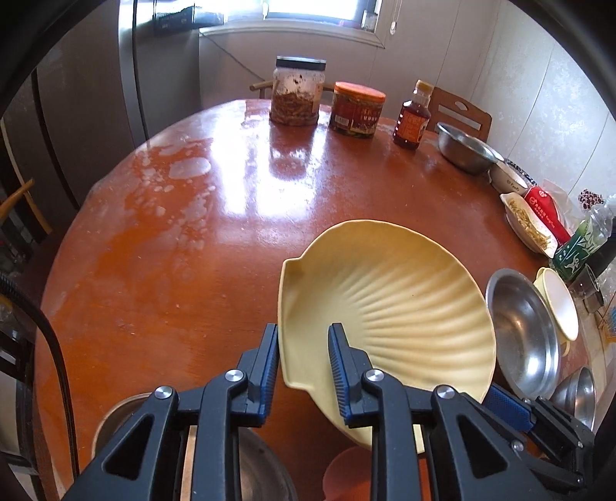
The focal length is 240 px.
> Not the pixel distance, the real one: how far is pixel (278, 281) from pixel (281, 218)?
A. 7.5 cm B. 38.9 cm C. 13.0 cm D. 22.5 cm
A
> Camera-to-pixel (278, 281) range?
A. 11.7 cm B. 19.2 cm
B
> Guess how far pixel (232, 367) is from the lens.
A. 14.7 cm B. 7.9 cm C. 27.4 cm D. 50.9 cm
A
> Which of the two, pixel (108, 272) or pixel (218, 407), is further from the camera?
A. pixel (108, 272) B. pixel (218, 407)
A
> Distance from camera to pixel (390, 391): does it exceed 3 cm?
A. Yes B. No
A
